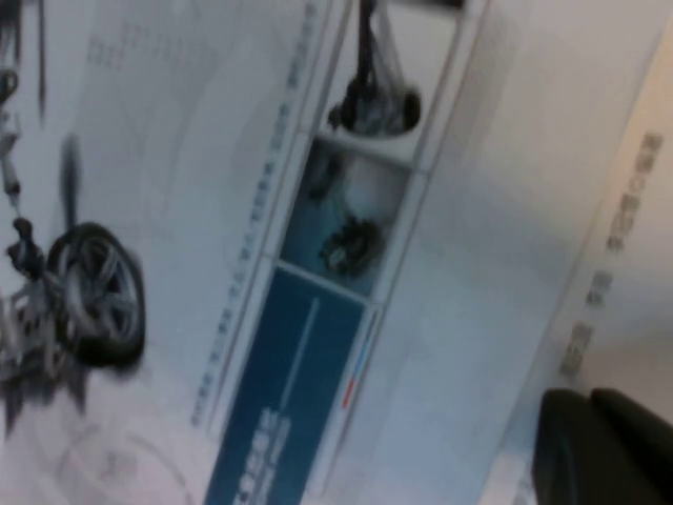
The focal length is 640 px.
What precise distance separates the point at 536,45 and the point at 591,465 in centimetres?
8.1

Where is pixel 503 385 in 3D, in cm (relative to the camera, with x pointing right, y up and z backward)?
(3.5, -2.5, -13.3)

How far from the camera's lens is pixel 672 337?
120 mm

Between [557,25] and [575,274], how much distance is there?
0.048 m

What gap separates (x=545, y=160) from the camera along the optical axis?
127 mm

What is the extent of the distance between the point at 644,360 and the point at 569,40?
0.207 ft

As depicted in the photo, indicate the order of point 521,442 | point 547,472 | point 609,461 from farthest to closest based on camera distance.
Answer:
point 521,442 → point 547,472 → point 609,461

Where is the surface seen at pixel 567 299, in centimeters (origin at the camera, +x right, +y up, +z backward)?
(4.6, -0.7, -12.7)

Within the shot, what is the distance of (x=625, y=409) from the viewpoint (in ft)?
0.343

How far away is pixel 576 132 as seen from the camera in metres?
0.124

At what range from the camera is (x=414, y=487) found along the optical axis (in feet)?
0.463

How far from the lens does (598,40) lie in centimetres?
12.2

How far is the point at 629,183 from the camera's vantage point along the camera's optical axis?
121 millimetres

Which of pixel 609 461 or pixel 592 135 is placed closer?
pixel 609 461

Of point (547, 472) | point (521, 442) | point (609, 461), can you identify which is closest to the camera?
point (609, 461)

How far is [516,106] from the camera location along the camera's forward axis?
128 millimetres

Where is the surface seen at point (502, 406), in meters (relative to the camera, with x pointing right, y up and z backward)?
(0.035, -0.029, -0.133)

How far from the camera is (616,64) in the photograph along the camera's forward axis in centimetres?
12.1

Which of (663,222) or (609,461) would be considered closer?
(609,461)

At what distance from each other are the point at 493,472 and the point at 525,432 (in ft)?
0.036

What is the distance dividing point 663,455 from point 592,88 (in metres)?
0.068
